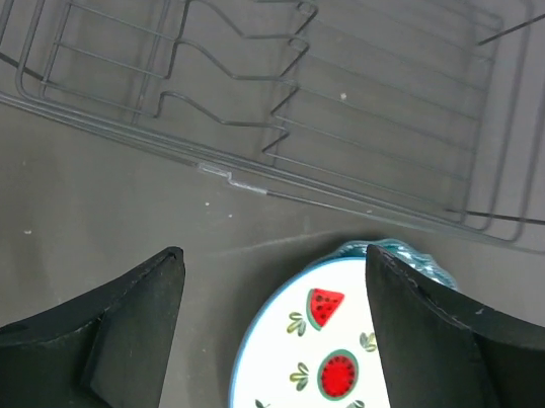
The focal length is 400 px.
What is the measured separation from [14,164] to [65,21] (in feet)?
0.362

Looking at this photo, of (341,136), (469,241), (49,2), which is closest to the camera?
(49,2)

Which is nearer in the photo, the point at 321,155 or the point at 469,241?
the point at 321,155

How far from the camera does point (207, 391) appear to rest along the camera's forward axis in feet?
1.042

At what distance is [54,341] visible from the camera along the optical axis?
65mm

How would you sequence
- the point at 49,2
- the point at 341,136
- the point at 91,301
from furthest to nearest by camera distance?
1. the point at 341,136
2. the point at 49,2
3. the point at 91,301

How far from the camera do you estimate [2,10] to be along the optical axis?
277 millimetres

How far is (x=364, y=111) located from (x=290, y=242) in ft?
0.453

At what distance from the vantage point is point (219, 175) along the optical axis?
322 mm

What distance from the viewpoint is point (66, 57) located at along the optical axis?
0.289 m

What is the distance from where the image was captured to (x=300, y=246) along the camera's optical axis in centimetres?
34.3

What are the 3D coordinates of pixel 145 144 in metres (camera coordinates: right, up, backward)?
(-0.098, 0.046, -0.305)

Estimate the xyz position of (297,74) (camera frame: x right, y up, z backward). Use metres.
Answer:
(0.022, 0.113, -0.344)

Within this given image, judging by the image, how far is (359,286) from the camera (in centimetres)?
33.0

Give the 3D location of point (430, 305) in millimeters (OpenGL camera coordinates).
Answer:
(36, -23, -89)

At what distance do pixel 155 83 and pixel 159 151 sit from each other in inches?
2.09

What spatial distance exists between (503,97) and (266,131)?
26.6 cm

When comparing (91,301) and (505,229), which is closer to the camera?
(91,301)

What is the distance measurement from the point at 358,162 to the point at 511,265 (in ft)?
0.688

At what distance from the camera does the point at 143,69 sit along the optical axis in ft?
0.998

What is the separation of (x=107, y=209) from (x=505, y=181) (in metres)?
0.388

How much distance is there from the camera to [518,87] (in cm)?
42.0

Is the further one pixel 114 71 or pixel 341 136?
pixel 341 136
